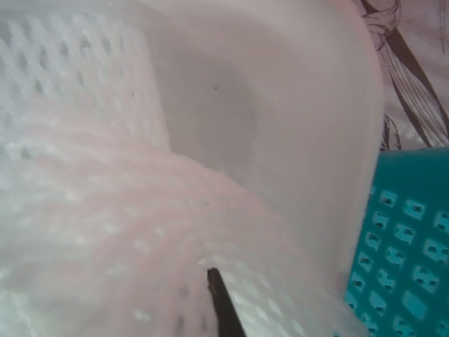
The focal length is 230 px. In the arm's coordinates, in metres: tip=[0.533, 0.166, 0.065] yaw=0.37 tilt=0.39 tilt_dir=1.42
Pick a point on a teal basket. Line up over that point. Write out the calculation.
Teal basket: at (436, 295)
Where the gripper would land: (181, 234)
Gap right in the image ≈ 0.080 m
Gap up in the image ≈ 0.007 m (measured parallel to the ground, though from here the point appears below the landing spot)
Image right, in the arm's axes = (cos(yaw), sin(yaw)) = (cos(0.37), sin(0.37)) = (0.932, 0.362)
Image up, in the arm's axes = (-sin(yaw), cos(yaw)) = (-0.362, 0.932)
Move = gap right * image right + gap up * image up = 0.080 * (0.932, 0.362) + 0.007 * (-0.362, 0.932) = (0.072, 0.035) m
Goal = tip + move = (0.533, 0.166) + (0.072, 0.035) = (0.605, 0.201) m
Distance to move = sqrt(0.072^2 + 0.035^2) = 0.080 m
Lined up before moving (within 0.02 m)? 0.080 >= 0.02, so no
